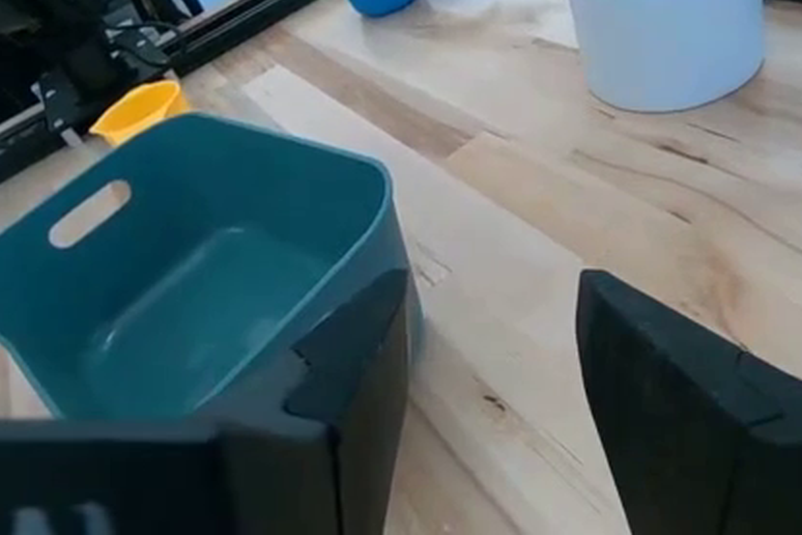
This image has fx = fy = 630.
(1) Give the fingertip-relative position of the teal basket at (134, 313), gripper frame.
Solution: 7.2 in to the left / 5.2 in down / 8.2 in forward
